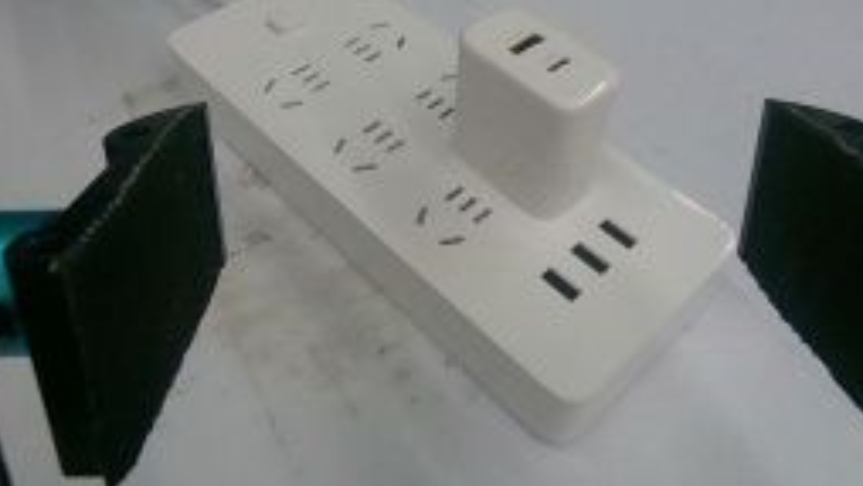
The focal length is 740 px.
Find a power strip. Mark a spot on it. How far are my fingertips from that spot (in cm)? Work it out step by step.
Where the fingertips would meet: pixel (482, 232), depth: about 11.2 cm
Power strip: pixel (541, 253), depth: about 22.9 cm
Forward = object depth - fingertip depth = 22.9 - 11.2 = 11.7 cm
Right of the fingertips: about 2.8 cm
Down from the fingertips: about 1.3 cm
Total distance = sqrt(forward^2 + right^2 + down^2) = sqrt(11.7^2 + 2.8^2 + 1.3^2) = 12.1 cm
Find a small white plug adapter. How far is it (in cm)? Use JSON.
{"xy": [538, 83], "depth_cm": 20.6}
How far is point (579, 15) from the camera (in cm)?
35.8
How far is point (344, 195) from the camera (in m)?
0.243
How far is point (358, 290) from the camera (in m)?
0.253
